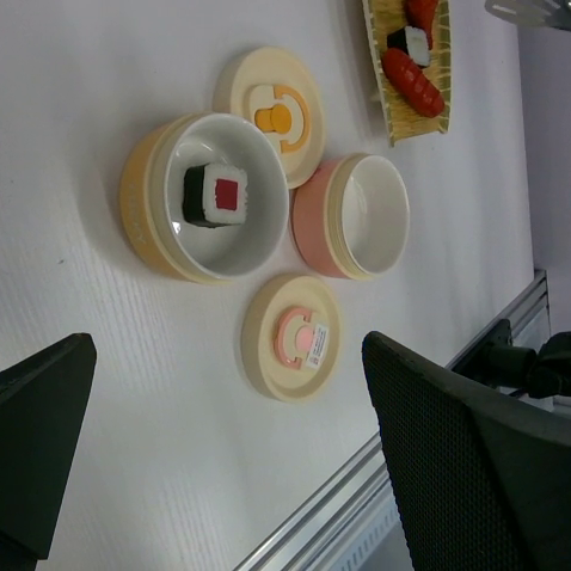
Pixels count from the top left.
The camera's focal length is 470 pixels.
gripper advance to level with the red sausage at (x=404, y=74) ... 39 centimetres
the red sausage at (x=404, y=74) lateral displacement from the fingertips ... right 18 centimetres
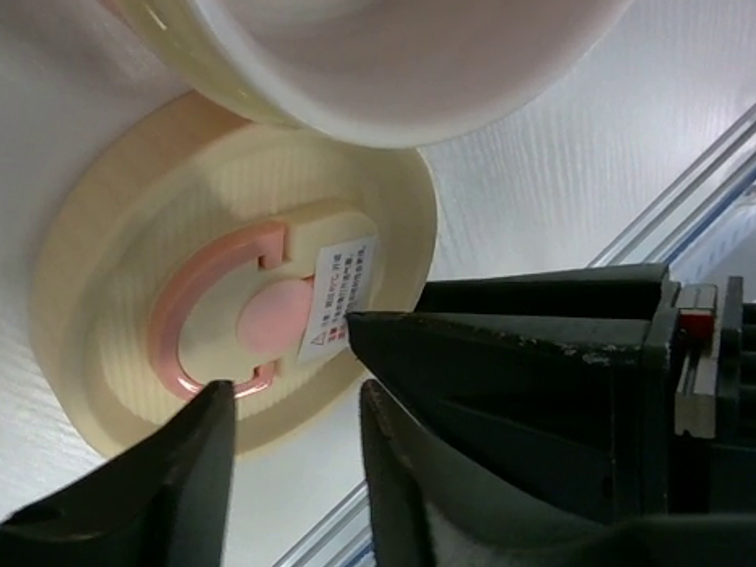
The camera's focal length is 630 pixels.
gripper advance to level with the pink handle at (x=253, y=243) ... 3 centimetres
the pink handle at (x=253, y=243) lateral displacement from the fingertips ... left 1 centimetre
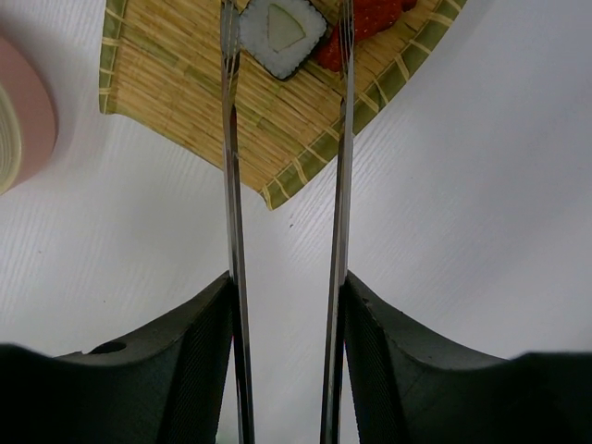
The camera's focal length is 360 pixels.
gripper advance to level with the pink bowl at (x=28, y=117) ... 11 centimetres
the pink bowl lateral displacement from the fingertips ... left 16 centimetres
